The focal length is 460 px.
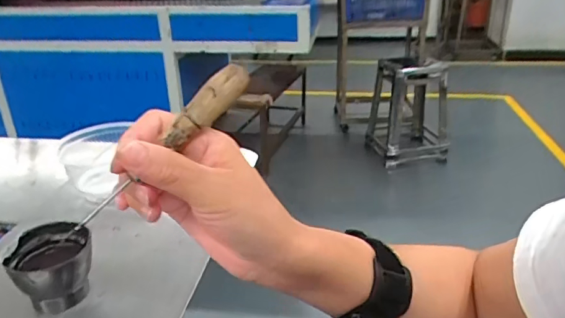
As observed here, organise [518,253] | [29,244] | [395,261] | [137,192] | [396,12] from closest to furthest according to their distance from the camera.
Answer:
[137,192], [518,253], [395,261], [29,244], [396,12]

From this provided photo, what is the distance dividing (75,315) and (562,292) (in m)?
0.34

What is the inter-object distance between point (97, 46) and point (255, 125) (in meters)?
0.85

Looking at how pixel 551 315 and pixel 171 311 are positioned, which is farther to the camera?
pixel 171 311

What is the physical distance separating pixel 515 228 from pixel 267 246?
2.56 metres

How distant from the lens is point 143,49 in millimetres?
1701

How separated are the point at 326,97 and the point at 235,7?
136.9cm

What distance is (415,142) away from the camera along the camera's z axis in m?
2.49

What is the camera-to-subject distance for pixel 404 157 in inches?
87.08

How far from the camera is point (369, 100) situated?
274.6 cm

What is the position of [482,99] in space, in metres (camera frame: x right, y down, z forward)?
(1.098, -0.330, 2.551)

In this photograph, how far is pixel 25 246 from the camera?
14.66 inches

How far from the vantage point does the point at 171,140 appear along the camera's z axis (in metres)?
0.26

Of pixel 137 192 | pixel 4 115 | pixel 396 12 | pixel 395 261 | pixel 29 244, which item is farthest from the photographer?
pixel 4 115

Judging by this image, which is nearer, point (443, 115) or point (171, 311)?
point (171, 311)

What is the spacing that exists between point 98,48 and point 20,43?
394 mm

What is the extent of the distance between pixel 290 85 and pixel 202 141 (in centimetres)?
231.2

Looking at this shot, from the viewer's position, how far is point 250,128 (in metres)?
2.32

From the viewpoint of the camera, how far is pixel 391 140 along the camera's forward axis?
225.5 centimetres

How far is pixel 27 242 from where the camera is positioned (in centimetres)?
37.5

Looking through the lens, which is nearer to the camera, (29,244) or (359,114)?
(29,244)

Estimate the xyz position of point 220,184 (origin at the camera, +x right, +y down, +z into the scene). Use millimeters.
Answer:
(-35, 14, 259)

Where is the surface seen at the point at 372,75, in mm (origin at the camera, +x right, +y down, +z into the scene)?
(529, -492, 2733)
